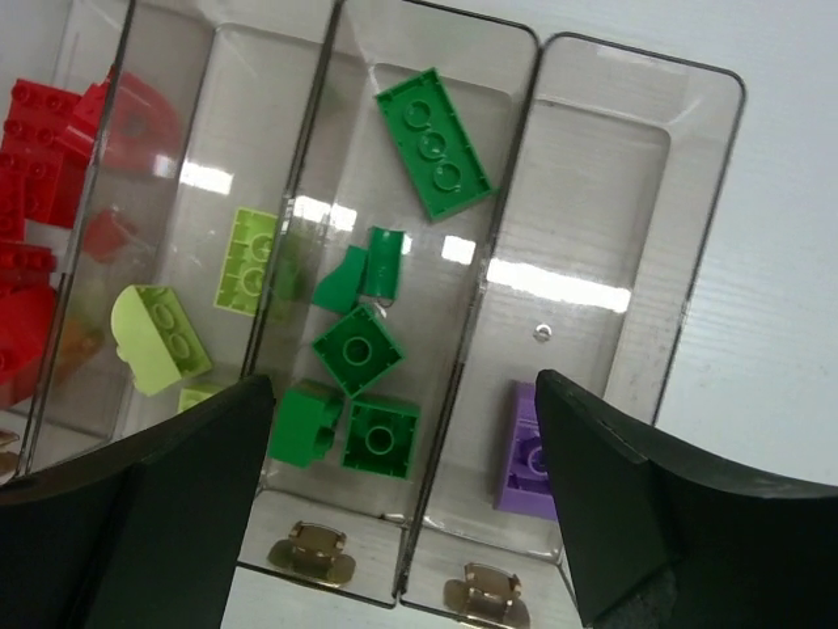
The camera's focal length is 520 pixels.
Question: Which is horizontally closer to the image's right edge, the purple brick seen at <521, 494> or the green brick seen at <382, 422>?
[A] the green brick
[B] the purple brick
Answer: B

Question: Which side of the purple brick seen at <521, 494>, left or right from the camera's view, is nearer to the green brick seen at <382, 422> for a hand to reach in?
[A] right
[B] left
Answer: B

